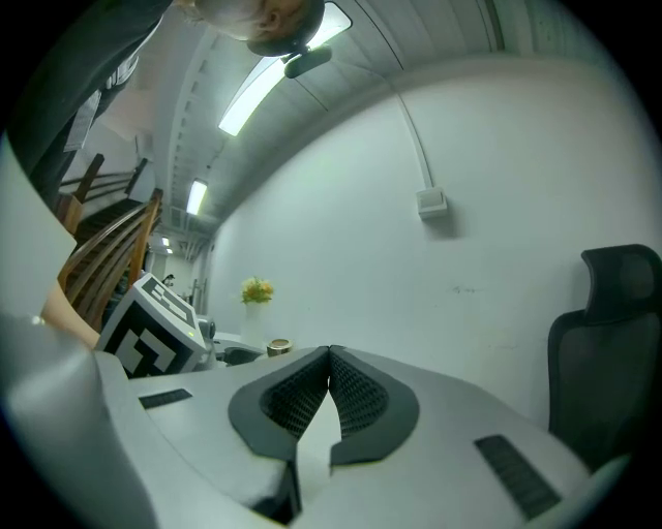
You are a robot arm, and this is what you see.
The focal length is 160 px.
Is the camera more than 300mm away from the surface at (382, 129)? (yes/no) Yes.
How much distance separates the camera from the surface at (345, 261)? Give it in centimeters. 60.8
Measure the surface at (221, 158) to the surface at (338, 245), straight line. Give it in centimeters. 217.4
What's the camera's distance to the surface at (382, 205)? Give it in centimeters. 55.4
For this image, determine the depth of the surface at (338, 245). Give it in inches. 25.5
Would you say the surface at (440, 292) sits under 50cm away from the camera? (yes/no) Yes.
